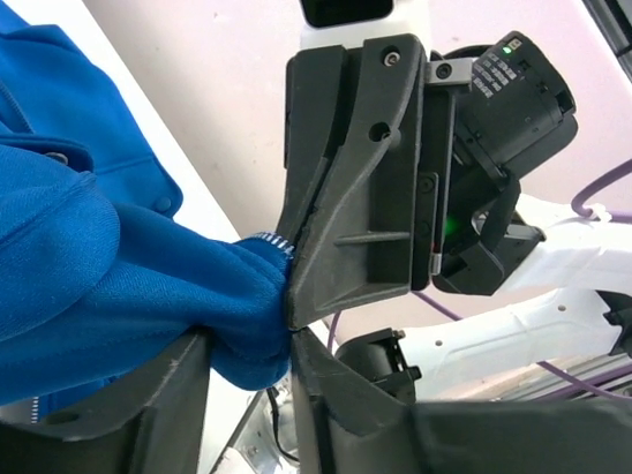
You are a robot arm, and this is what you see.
Query: From the camera's view, which side of the gripper, right or left, is opposite the side the jacket at [49, 273] is on?
Result: Right.
Query: Would a sideways shift to the camera's left take the gripper away from or toward the jacket at [49, 273]?
Result: Toward.
